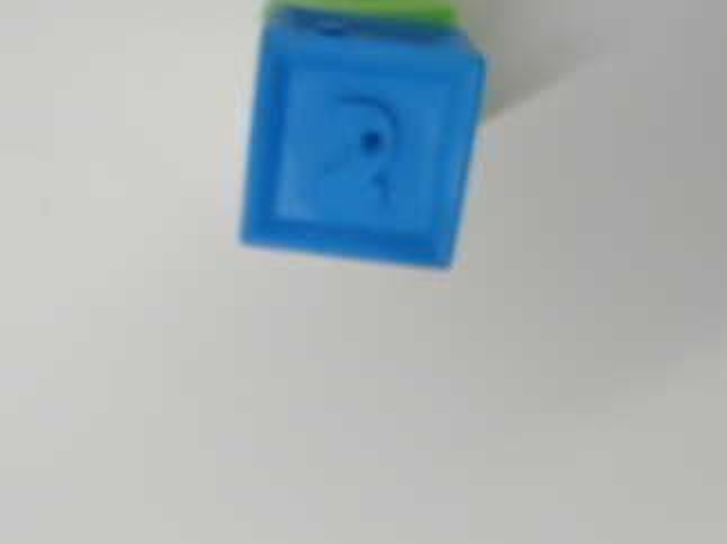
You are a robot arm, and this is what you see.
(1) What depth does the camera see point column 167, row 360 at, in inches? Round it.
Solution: 16 inches
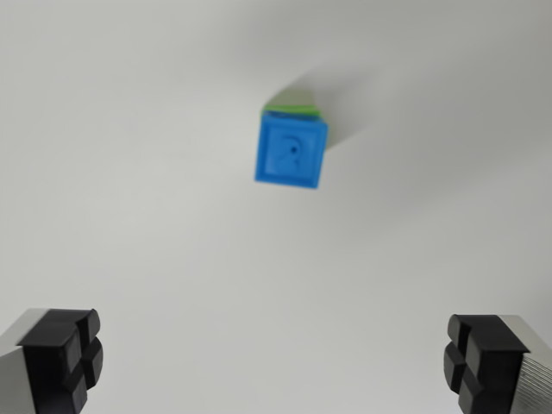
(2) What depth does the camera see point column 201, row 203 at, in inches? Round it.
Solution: 19 inches
